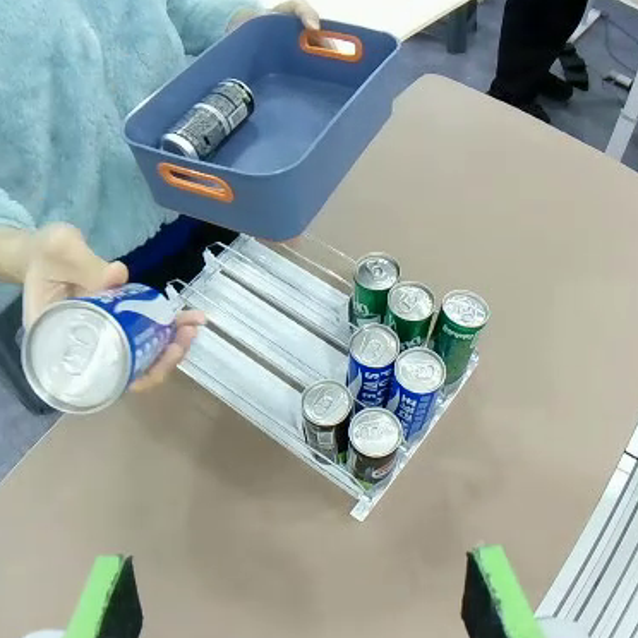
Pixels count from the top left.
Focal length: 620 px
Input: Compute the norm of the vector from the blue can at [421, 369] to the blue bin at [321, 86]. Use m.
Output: 0.361 m.
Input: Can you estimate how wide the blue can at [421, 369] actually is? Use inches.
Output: 1.8 in.
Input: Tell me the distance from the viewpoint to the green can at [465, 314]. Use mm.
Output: 625 mm.
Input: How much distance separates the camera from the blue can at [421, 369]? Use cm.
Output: 60.1 cm.
